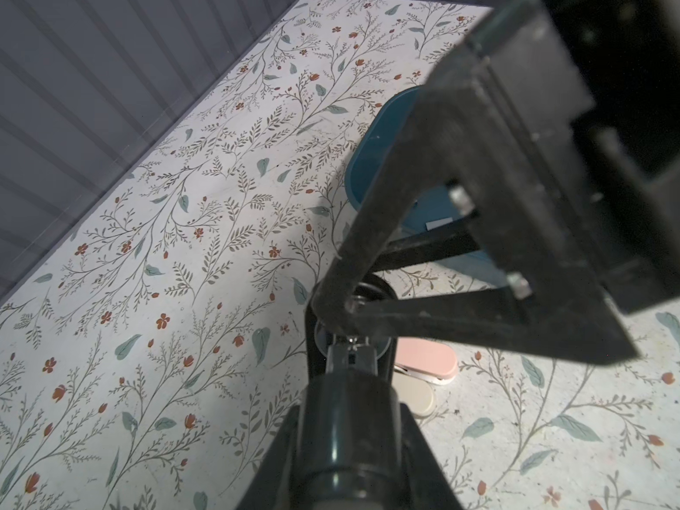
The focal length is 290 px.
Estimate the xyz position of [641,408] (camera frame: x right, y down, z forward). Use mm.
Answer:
(219, 104, 207)

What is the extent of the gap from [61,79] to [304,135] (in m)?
0.33

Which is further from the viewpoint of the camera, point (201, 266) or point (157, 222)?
point (157, 222)

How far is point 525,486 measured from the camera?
0.20m

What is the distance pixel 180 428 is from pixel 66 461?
12.1cm

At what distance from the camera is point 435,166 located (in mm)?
58

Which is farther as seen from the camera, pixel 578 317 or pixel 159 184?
pixel 159 184

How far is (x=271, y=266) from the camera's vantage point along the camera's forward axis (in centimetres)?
33.2

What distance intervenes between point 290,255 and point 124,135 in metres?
0.37

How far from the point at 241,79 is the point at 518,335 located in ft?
1.88

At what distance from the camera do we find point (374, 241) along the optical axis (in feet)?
0.25

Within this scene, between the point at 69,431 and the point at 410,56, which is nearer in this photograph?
the point at 69,431

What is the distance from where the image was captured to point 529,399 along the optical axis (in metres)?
0.23

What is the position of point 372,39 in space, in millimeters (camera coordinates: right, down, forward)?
(53, -326, 473)

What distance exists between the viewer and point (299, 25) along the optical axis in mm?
541

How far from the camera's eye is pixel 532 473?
0.679 feet

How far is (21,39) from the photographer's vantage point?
1.171 feet
